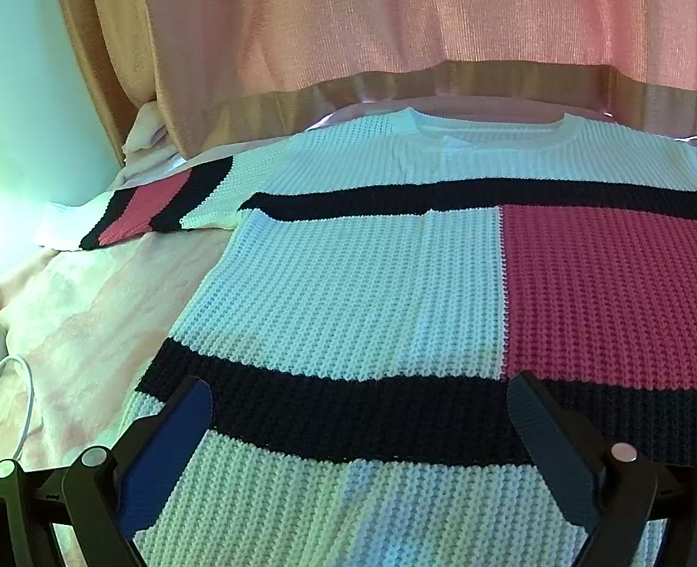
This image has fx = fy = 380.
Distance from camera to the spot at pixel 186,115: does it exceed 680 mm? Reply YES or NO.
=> NO.
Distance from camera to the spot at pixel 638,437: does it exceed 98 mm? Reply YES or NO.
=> YES.
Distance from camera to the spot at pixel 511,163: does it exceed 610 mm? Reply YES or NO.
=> NO.
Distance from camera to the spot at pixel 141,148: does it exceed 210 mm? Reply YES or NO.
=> YES.
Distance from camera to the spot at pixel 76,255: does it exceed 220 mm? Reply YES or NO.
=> YES.
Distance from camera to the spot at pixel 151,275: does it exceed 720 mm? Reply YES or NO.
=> NO.
